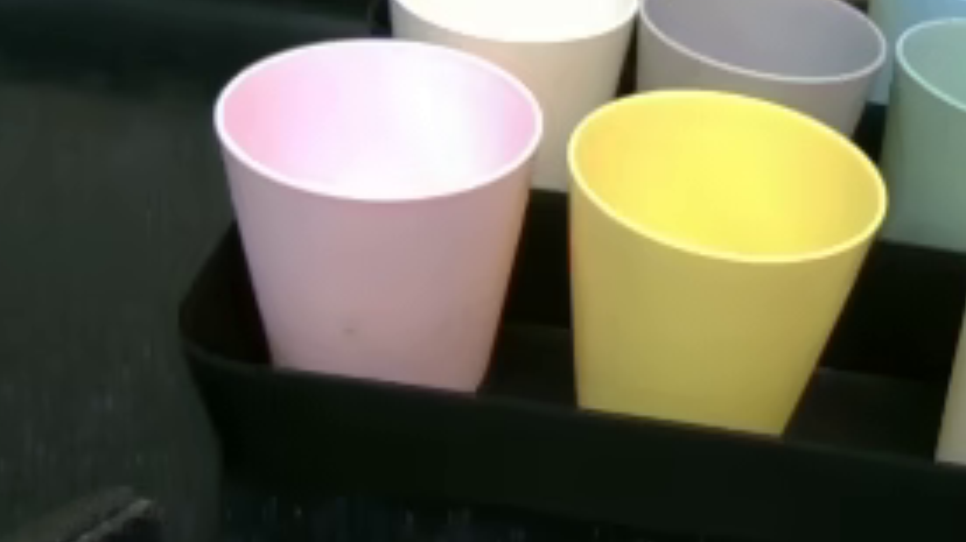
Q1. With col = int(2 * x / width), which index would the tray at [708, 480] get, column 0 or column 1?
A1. column 1

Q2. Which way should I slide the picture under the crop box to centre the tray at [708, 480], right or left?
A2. left

